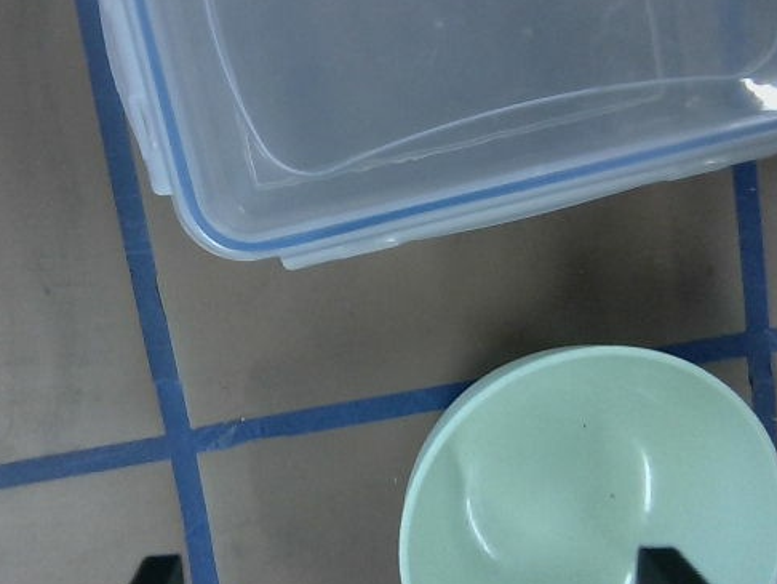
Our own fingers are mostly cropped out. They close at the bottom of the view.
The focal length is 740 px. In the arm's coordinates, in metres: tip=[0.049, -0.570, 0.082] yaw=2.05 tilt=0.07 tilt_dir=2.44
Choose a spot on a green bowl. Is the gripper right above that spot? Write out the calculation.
Green bowl: pixel (582, 455)
Where the gripper would land: (369, 450)
Gap right in the picture ≈ 0.072 m
Gap up in the picture ≈ -0.004 m
Picture right, in the arm's axes = (cos(yaw), sin(yaw)) = (cos(2.05), sin(2.05)) = (-0.461, 0.887)
Picture up, in the arm's axes = (-sin(yaw), cos(yaw)) = (-0.887, -0.461)
Move = gap right × picture right + gap up × picture up = 0.072 × (-0.461, 0.887) + (-0.004) × (-0.887, -0.461) = (-0.030, 0.066) m
New position = tip + move = (0.049, -0.570) + (-0.030, 0.066) = (0.019, -0.504) m
Length of the move = √((-0.030)² + 0.066²) = 0.072 m
Lined up (within 0.02 m)? 0.072 ≥ 0.02, so no
